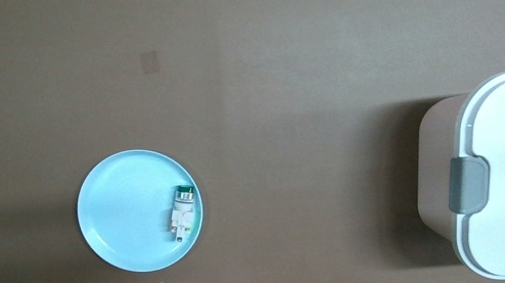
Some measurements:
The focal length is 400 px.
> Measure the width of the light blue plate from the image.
about 7.4 inches
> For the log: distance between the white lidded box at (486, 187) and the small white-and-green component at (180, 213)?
about 14.6 inches
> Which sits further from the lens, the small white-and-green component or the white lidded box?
the small white-and-green component
